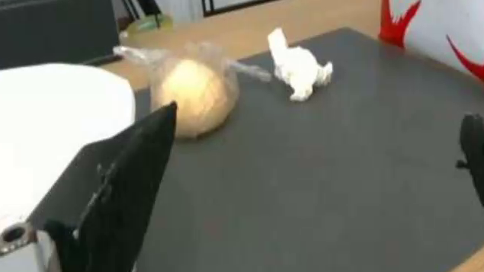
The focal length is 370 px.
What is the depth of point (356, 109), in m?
0.418
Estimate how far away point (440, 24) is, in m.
0.445
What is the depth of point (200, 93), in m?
0.376
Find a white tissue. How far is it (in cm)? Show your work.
Position in the image: (297, 68)
Endpoints: (273, 31), (314, 86)
Span in pixels = √((314 − 273)² + (86 − 31)²) = 69 px
Actual span ≈ 8.2 cm
Distance = focal length × actual span ÷ span in pixels = 370 × 8.2 ÷ 69 = 44.0 cm
